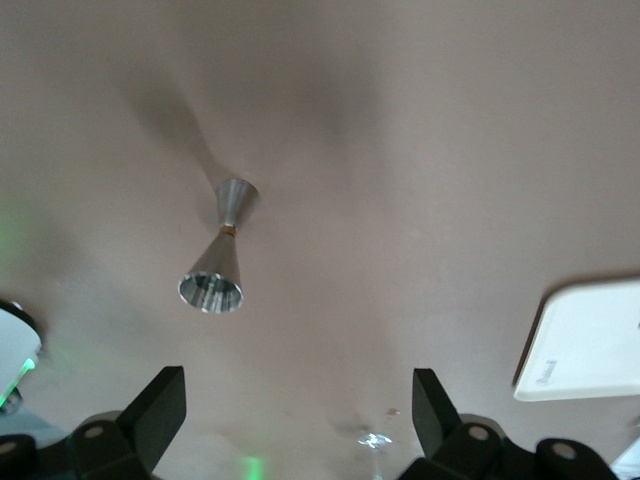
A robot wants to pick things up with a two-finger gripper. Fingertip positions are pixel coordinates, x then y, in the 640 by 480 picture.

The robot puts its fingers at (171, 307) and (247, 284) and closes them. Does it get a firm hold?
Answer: No

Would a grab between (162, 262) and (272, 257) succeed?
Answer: Yes

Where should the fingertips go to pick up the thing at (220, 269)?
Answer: [[174, 253], [261, 275]]

